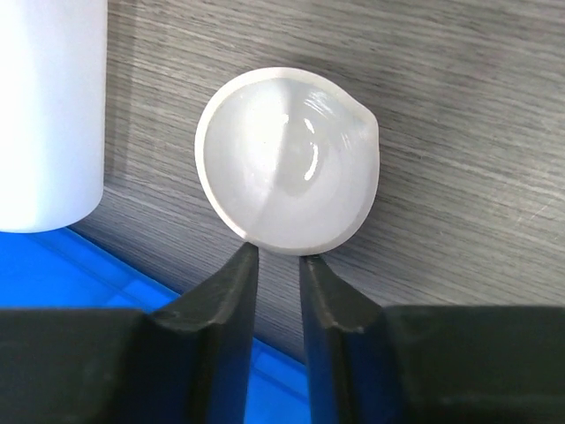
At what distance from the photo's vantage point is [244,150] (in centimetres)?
12.5

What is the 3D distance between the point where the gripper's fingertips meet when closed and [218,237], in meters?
0.036

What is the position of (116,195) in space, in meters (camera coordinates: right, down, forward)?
(-0.089, -0.008, 0.183)

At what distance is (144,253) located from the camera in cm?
19.5

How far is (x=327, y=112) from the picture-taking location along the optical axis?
10.7cm

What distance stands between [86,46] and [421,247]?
0.144 meters

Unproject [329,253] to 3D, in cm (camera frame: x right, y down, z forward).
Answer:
(2.0, 1.8, 15.0)

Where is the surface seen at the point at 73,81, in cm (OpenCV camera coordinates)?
(-7.5, -4.6, 12.2)

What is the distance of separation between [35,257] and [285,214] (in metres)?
0.147

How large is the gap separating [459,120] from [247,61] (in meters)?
0.077

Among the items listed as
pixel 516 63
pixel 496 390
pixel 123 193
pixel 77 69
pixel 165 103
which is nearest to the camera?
pixel 496 390

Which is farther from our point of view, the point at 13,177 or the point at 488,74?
the point at 13,177

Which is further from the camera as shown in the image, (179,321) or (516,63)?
(516,63)

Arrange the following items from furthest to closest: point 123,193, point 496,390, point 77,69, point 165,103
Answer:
point 123,193
point 165,103
point 77,69
point 496,390

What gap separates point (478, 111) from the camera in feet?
0.354

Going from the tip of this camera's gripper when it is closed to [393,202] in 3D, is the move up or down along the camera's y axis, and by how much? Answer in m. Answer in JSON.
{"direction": "up", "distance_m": 0.021}

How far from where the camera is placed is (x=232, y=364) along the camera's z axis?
7.1cm

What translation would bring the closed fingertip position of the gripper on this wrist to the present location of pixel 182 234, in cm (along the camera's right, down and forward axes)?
(-4.9, -0.6, 2.8)

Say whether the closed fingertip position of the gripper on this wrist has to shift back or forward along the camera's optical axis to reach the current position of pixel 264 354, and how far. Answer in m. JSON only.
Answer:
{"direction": "forward", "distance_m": 0.030}

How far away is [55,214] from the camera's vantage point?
0.475 feet

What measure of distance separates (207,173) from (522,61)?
10.4 centimetres

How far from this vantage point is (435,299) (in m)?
0.141

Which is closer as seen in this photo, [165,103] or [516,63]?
[516,63]

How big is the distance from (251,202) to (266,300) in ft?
0.222

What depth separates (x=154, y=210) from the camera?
7.00 inches

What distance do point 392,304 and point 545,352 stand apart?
128 mm

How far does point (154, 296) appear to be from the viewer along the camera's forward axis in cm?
18.5
